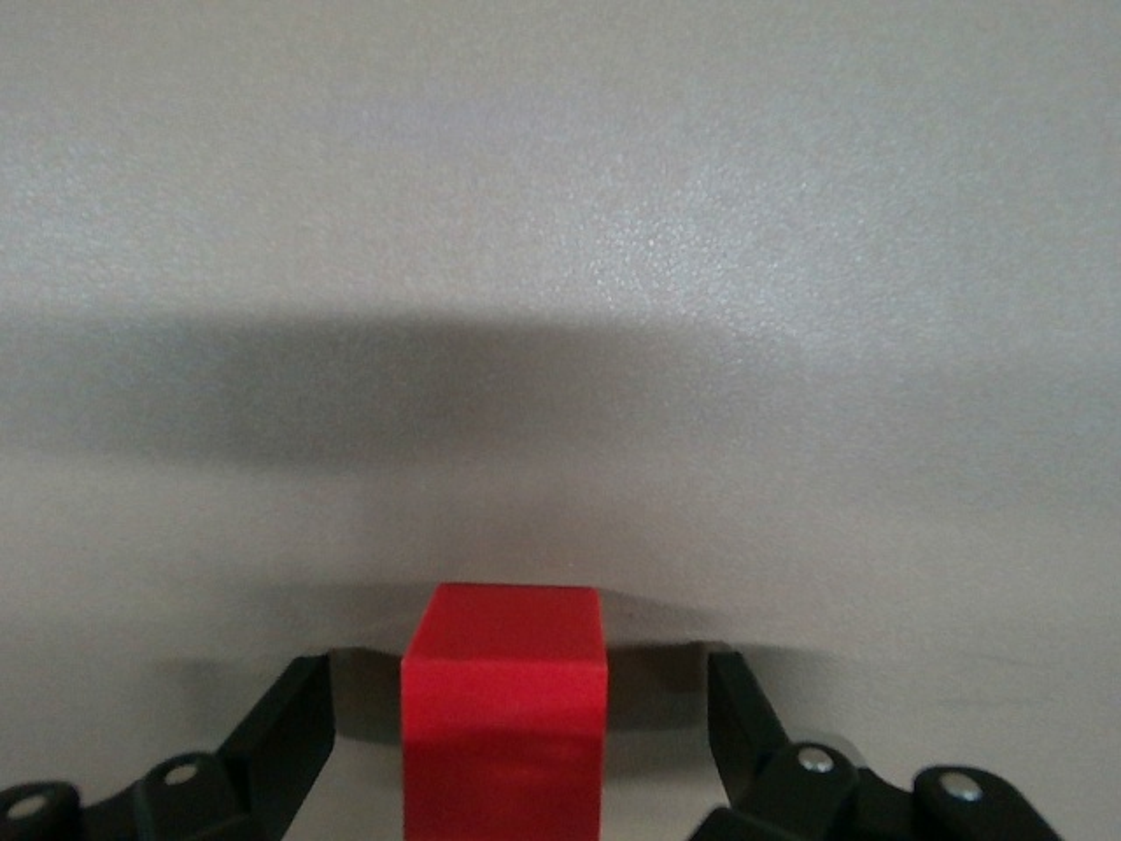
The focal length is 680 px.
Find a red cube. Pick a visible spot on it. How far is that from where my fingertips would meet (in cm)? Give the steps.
Where the fingertips would meet: at (520, 670), depth ≈ 16.4 cm
Red cube: at (505, 712), depth ≈ 11.5 cm
Forward = object depth − fingertip depth = 11.5 − 16.4 = -4.9 cm
Right of the fingertips ≈ 0.1 cm
Down from the fingertips ≈ -1.1 cm
Total distance = √(forward² + right² + down²) = √((-4.9)² + 0.1² + (-1.1)²) = 5.0 cm
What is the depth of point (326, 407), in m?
0.14
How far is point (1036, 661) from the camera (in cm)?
14.4
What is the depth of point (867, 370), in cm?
13.5
